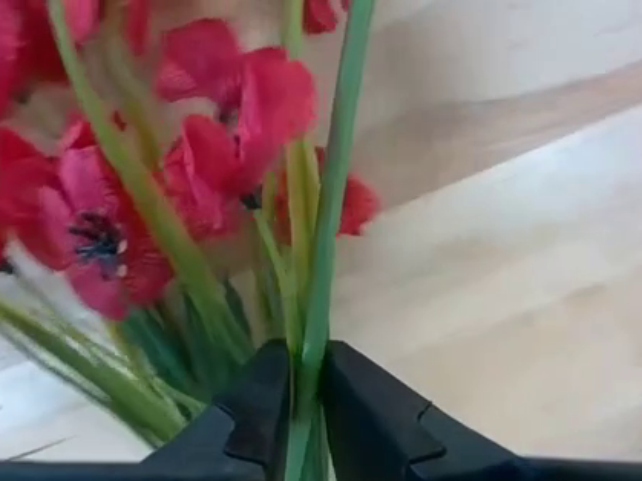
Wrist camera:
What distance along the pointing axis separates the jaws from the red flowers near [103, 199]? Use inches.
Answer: 0.6 in
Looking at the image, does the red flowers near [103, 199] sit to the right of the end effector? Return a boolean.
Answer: false
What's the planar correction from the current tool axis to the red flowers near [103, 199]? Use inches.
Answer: left: 1.8 in, up: 1.3 in
